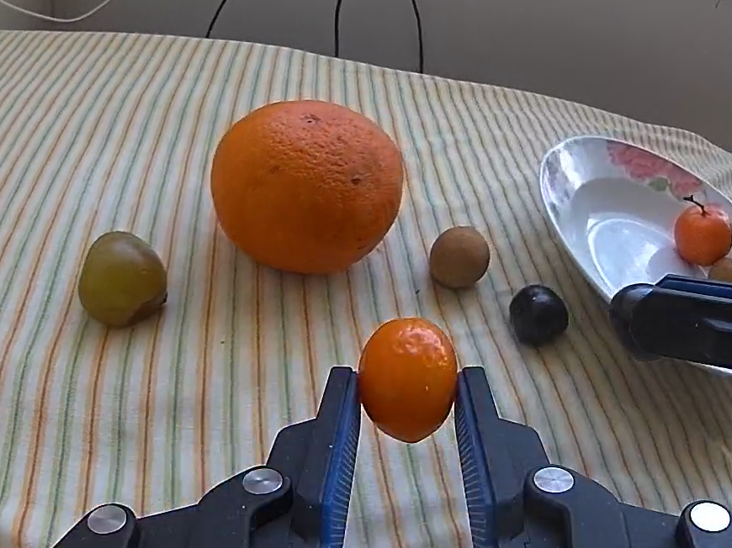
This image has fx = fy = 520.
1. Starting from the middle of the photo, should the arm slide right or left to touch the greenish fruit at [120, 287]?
Left
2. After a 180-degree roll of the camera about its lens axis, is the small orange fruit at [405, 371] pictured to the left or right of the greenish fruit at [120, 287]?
Left
